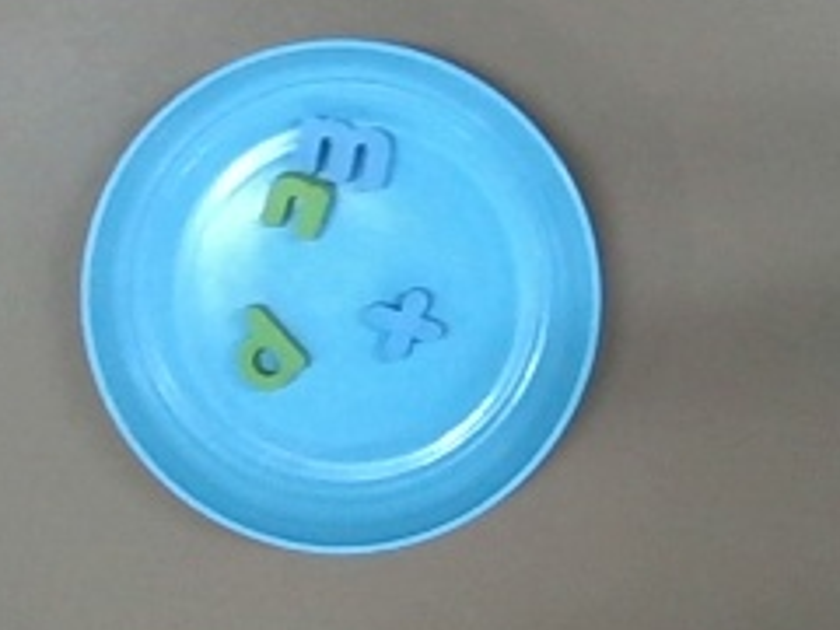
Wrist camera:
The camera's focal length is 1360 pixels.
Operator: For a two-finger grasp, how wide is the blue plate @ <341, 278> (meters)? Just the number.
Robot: 0.199
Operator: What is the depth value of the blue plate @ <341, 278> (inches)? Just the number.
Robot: 21.4
